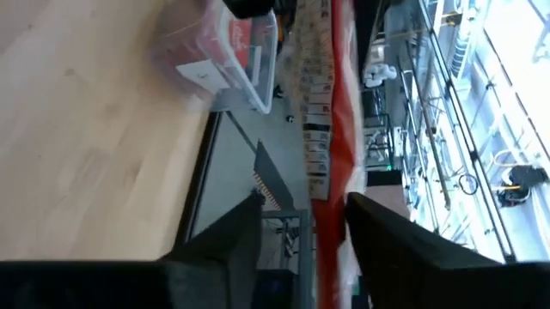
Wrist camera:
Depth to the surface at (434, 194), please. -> It's about 173.8in away.
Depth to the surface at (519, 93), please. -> It's about 141.1in away.
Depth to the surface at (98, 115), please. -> It's about 13.2in away.
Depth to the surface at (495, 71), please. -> It's about 155.7in away.
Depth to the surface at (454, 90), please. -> It's about 173.6in away.
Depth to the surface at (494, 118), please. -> It's about 153.1in away.
